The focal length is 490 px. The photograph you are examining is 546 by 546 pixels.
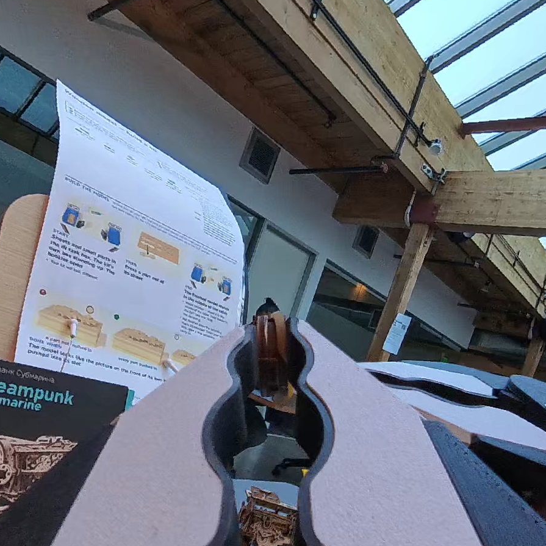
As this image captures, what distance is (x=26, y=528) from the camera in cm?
6.8

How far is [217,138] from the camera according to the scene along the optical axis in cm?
510.7

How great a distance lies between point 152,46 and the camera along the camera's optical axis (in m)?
4.576

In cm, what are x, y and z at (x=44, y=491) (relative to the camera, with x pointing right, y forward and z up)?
(-3.8, 7.5, -3.7)

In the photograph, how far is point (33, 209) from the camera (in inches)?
21.73

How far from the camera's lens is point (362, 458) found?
8.1cm

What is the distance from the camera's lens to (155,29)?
179.50 inches

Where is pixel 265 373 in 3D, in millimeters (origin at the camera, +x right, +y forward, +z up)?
(-2, 140, -31)

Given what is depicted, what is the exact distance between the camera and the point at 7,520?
0.227 ft

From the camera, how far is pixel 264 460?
14.044ft

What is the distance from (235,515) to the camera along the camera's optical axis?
0.071 meters
